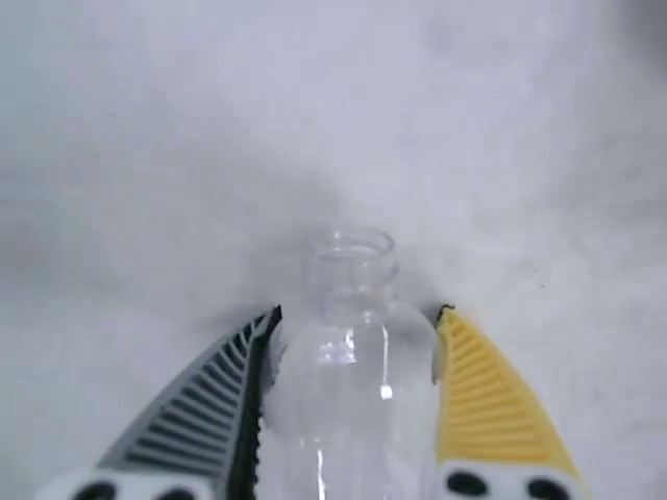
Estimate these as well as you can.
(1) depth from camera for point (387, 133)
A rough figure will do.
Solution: Around 4 in.
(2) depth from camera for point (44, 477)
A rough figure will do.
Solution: Around 6 in.
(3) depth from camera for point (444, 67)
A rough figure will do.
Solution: Around 4 in.
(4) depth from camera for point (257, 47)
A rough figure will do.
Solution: Around 4 in.
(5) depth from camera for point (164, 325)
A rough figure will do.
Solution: Around 5 in.
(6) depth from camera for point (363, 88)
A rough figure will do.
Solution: Around 4 in.
